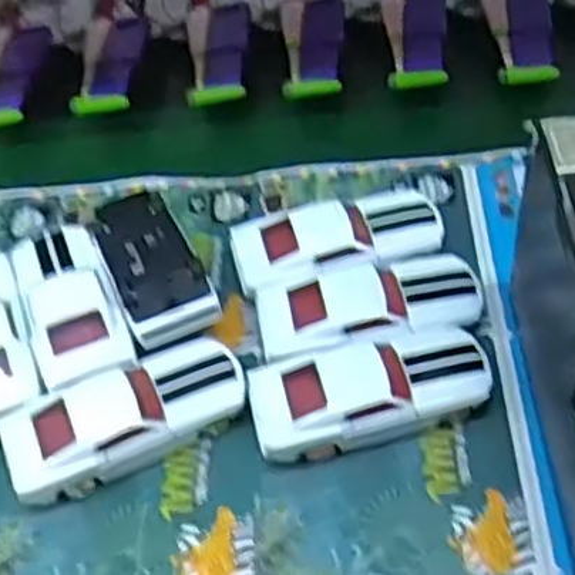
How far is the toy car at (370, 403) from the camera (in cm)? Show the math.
Edge pixels: (253, 423), (491, 363)
True size ≈ 13.4 cm
Size in pixels = √((491 − 253)² + (423 − 363)²) = 245 px
Focal length ≈ 870 px
Distance = focal length × true size / size in pixels = 870 × 13.4 / 245 = 47.6 cm
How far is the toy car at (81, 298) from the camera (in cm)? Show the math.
Edge pixels: (42, 233), (94, 373)
True size ≈ 9.1 cm
Size in pixels = √((94 − 42)² + (373 − 233)²) = 149 px
Distance = focal length × true size / size in pixels = 870 × 9.1 / 149 = 53.1 cm
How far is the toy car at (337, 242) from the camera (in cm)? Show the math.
Edge pixels: (234, 261), (439, 211)
True size ≈ 13.3 cm
Size in pixels = √((439 − 234)² + (261 − 211)²) = 211 px
Distance = focal length × true size / size in pixels = 870 × 13.3 / 211 = 54.8 cm
